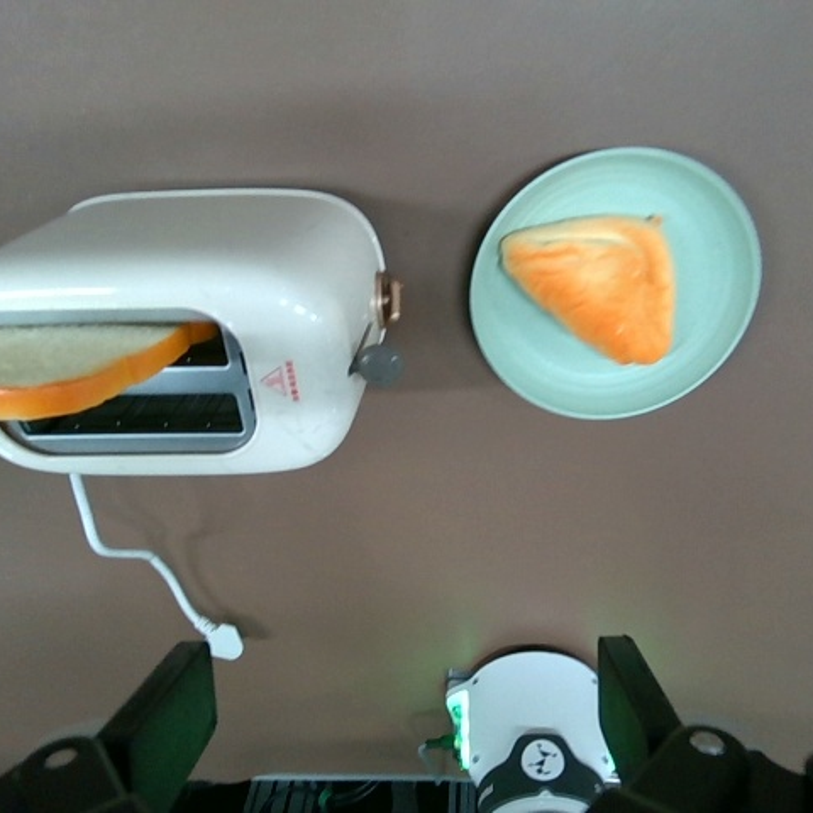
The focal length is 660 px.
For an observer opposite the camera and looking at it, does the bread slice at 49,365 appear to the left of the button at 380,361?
no
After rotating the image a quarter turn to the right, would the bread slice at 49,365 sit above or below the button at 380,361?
above
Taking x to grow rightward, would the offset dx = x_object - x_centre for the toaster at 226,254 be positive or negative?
negative
